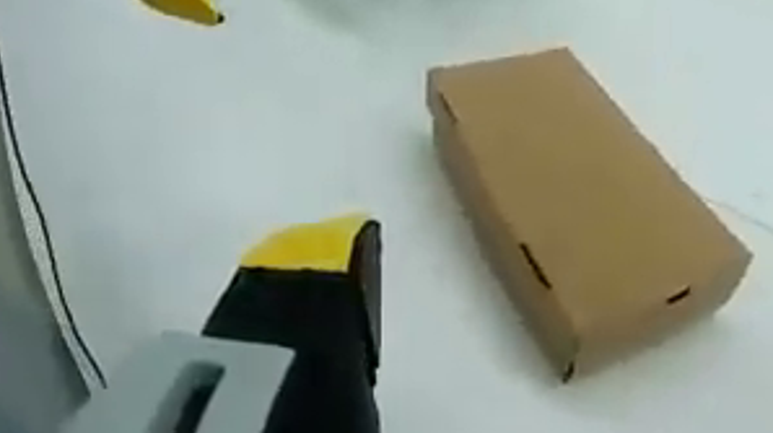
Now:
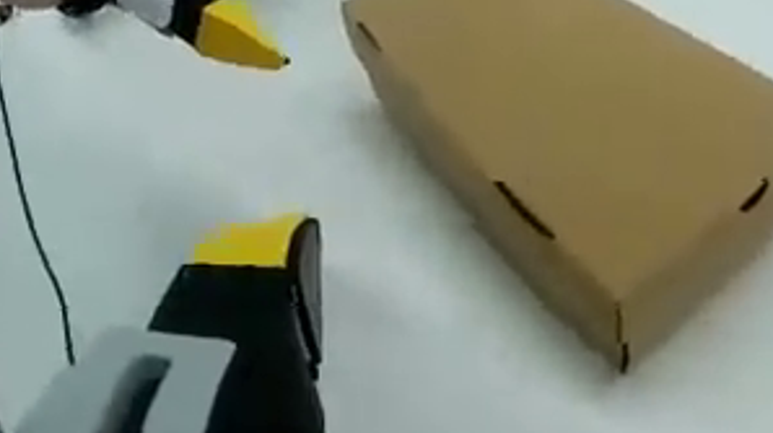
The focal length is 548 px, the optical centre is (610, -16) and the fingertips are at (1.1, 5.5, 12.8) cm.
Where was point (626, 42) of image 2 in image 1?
[628, 167]
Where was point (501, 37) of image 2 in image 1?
[543, 139]
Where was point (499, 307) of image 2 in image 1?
[487, 313]
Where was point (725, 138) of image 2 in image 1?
[670, 251]
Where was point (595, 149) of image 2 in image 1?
[588, 238]
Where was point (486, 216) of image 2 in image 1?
[500, 257]
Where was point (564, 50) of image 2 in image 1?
[584, 161]
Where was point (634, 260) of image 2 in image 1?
[593, 312]
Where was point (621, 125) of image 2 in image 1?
[608, 226]
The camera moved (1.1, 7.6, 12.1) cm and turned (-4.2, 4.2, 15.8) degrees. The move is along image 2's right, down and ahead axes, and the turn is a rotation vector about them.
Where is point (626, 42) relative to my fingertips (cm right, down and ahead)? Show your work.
Match in image 1: (628, 167)
Lens distortion: too large to triangulate
Depth by eye ≈ 31.5 cm
Right of the camera = (x − centre x) × depth / focal length = (626 − 610) × 31.5 / 548 = 0.9 cm
Down from the camera = (y − centre y) × depth / focal length = (42 − (-16)) × 31.5 / 548 = 3.3 cm
From the fingertips = (right, down, depth) − fingertips = (0.9, 3.3, 31.5) − (1.1, 5.5, 12.8) = (-0.2, -2.2, 18.7) cm
Between the fingers? no
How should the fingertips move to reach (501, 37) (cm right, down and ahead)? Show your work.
Match in image 1: (543, 139)
Lens distortion: small
With the camera's turn undone = (543, 139) rotated by (4.2, -4.2, -15.8) degrees = (543, 116)
Shift in y = 116 − 37 = 79 px
Pixels from centre = 116 − (-16) = 132 px
Depth = (focal length × move down − pixels from centre × move ahead) / shift = (548 × 7.6 − 132 × 12.1) / 79 = (4164.8 − 1597.2) / 79 = 2567.6 / 79 = 32.5 cm
Right of the camera = (x − centre x) × depth / focal length = (501 − 610) × 32.5 / 548 = -6.5 cm
Down from the camera = (y − centre y) × depth / focal length = (37 − (-16)) × 32.5 / 548 = 3.1 cm
From the fingertips = (right, down, depth) − fingertips = (-6.5, 3.1, 32.5) − (1.1, 5.5, 12.8) = (-7.6, -2.4, 19.7) cm
Between the fingers? no
